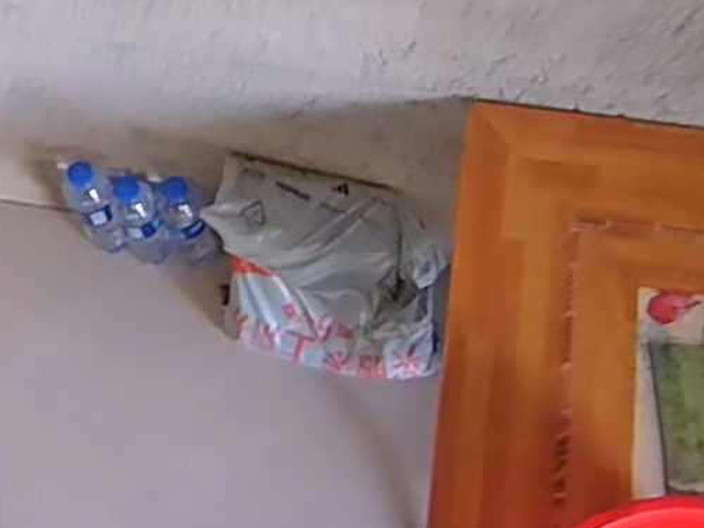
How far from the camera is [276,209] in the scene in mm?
1103

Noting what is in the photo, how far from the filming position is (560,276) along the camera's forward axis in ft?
2.851

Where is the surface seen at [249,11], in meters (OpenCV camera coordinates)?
(-0.096, -0.237, 0.843)

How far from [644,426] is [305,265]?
48.5 centimetres

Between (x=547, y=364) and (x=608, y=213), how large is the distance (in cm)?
16.2

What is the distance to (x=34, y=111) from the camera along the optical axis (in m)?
1.115

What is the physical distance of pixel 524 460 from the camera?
81.4cm

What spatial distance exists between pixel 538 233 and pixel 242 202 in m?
0.378

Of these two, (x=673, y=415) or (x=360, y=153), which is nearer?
(x=673, y=415)

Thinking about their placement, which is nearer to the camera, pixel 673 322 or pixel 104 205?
pixel 673 322

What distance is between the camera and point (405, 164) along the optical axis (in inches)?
43.72

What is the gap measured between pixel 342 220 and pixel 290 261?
8.7 cm

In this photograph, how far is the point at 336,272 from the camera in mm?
1148

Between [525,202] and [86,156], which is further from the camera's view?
[86,156]

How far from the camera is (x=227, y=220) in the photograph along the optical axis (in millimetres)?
1065

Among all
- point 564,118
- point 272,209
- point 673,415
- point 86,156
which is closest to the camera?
point 673,415

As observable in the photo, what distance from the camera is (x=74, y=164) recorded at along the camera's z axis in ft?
3.955

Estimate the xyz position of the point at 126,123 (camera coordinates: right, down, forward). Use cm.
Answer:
(-27.8, -17.3, 109.7)

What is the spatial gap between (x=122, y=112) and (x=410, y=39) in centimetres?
39.8

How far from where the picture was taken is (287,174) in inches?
44.16

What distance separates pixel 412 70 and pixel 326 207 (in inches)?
10.86

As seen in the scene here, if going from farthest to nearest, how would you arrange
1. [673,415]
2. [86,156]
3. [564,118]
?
[86,156] > [564,118] > [673,415]

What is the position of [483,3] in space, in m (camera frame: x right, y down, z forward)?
(0.115, -0.227, 0.786)
